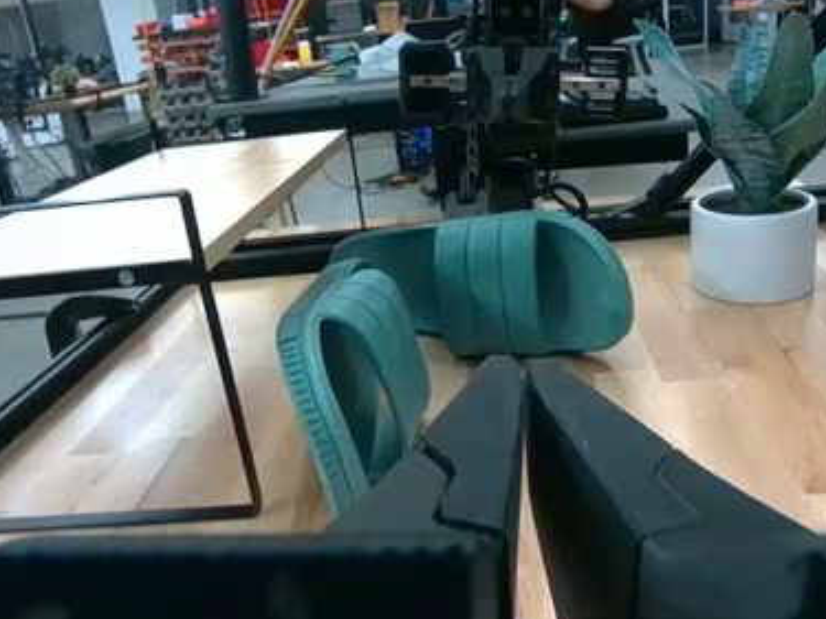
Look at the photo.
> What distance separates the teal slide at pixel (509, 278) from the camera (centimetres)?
Somewhere near 44.7 centimetres.
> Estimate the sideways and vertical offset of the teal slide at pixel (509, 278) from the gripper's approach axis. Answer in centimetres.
It's 2.2 centimetres to the right and 10.7 centimetres down.
